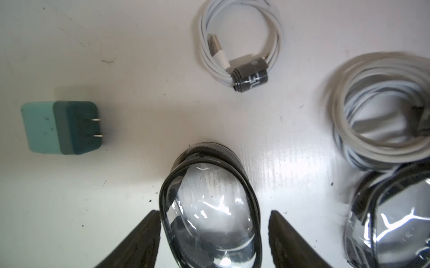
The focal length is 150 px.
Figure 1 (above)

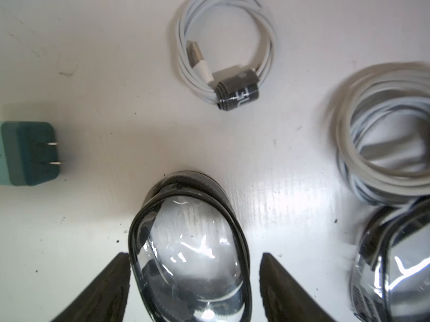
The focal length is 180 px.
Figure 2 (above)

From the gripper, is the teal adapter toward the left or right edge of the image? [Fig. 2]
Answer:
Left.
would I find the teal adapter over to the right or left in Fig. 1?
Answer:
Left.
